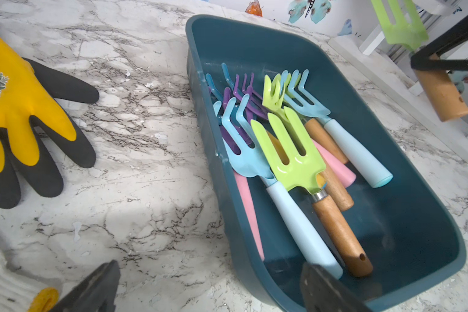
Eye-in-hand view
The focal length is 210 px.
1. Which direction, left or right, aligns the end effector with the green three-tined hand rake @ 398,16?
right
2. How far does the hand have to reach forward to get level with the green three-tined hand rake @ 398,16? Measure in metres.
It's 0.256 m.
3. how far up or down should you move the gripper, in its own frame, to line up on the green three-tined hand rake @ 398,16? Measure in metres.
It's 0.120 m up in the gripper's frame.
